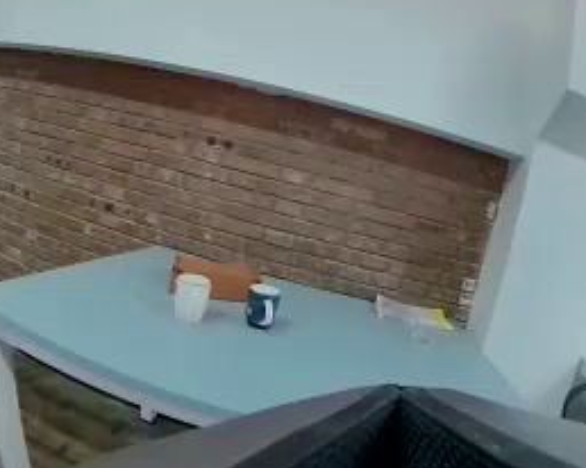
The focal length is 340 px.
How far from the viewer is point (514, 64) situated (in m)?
0.953

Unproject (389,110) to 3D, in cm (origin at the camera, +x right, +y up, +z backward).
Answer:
(30.3, 41.1, -105.2)

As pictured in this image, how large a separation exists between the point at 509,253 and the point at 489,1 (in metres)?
0.927

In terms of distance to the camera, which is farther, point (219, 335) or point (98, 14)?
point (98, 14)

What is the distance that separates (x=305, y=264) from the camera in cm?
127.6

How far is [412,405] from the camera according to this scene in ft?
0.308

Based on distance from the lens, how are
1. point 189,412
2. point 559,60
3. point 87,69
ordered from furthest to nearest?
point 87,69 → point 559,60 → point 189,412

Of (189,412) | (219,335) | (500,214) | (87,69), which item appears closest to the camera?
(189,412)

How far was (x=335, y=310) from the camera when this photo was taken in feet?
3.509

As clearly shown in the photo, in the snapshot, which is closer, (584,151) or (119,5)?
(584,151)

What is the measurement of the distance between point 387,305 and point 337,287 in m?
0.205

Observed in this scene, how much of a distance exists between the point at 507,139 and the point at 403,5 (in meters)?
0.600

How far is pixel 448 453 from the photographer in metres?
0.071

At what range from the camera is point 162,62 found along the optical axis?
3.874 feet

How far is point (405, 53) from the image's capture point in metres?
1.023

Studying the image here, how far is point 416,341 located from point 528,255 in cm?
48.4

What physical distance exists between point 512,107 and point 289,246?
0.946 meters

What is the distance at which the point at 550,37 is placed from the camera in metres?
0.908

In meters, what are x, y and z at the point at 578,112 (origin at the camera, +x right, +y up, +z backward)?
(0.862, 0.390, -0.785)

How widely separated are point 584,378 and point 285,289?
1.128 meters

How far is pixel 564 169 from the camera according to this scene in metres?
0.901

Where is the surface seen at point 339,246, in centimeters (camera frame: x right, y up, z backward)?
(16.8, -4.6, -125.0)

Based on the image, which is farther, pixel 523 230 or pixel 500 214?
pixel 500 214
